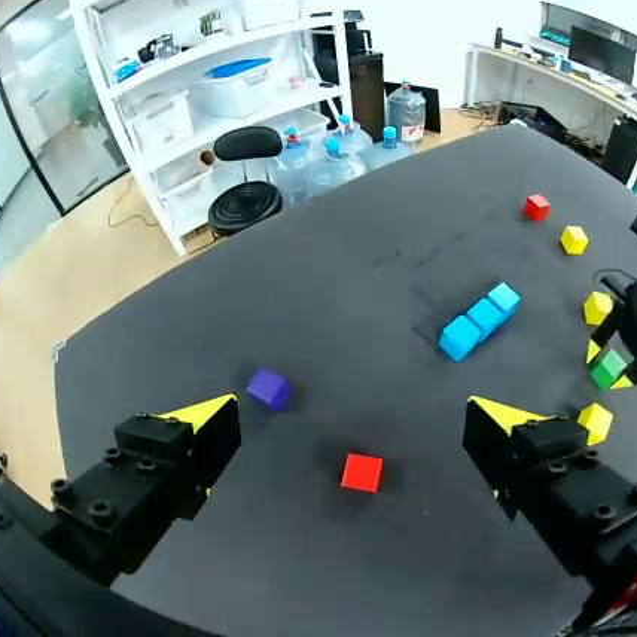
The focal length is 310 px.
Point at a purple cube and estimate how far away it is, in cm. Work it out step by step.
Position in the image: (270, 389)
Edges: (252, 378), (288, 400)
Apparent size = √((288 − 252)² + (400 − 378)²) = 42 px
Physical size ≈ 4.0 cm
Depth = focal length × physical size ÷ apparent size = 310 × 4.0 ÷ 42 = 29.5 cm
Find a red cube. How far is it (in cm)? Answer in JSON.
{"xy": [363, 471], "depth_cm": 22.7}
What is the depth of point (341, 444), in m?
0.268
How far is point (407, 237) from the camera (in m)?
0.429
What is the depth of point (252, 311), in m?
0.369
